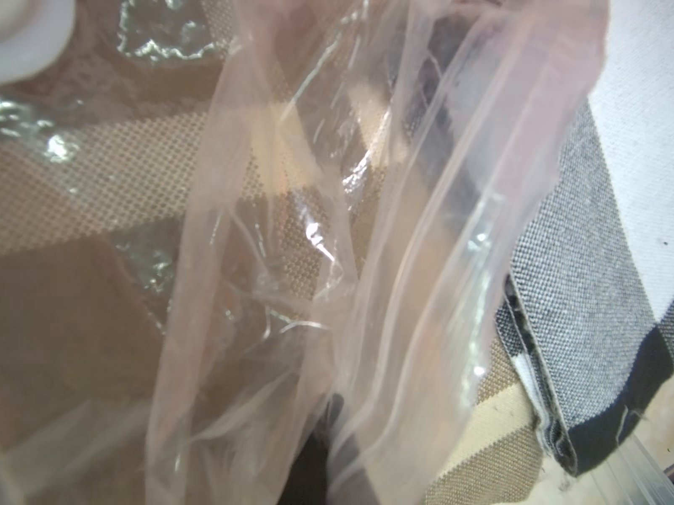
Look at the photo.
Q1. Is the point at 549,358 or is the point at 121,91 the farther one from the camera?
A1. The point at 549,358

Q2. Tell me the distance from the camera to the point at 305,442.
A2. Roughly 7.2 centimetres

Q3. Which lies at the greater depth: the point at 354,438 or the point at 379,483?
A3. The point at 379,483

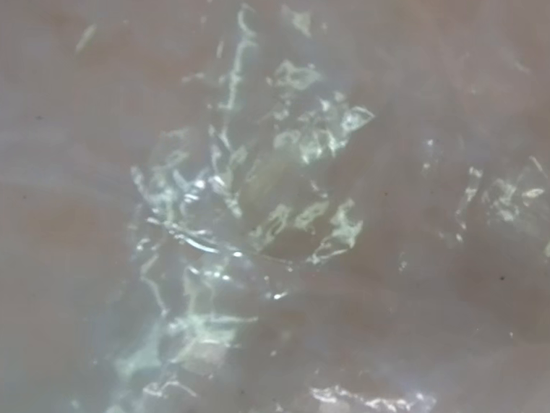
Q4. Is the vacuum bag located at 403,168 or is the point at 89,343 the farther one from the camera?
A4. The point at 89,343

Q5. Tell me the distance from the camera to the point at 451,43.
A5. Roughly 9.9 centimetres

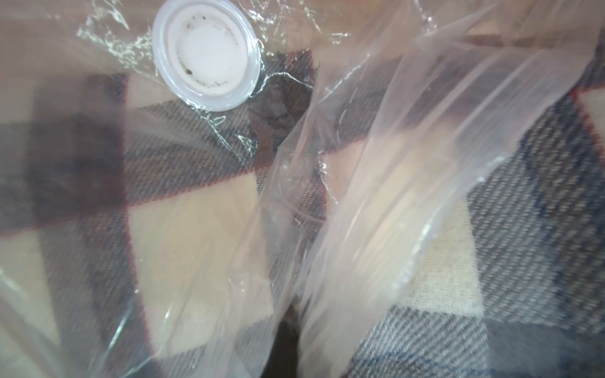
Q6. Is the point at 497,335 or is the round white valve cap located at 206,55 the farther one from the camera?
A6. The round white valve cap located at 206,55

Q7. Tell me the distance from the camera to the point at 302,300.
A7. Roughly 8.8 centimetres

